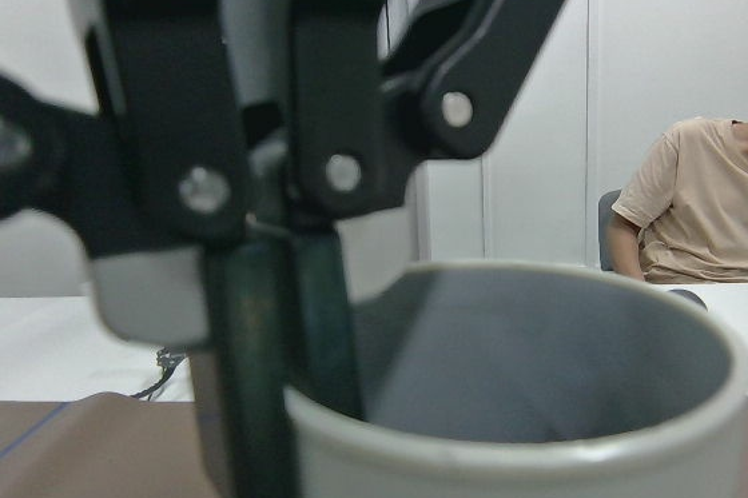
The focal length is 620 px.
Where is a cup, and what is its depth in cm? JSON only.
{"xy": [548, 401], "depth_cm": 15.3}
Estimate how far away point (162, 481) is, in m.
0.56
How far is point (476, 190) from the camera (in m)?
2.55
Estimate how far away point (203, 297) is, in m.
0.10
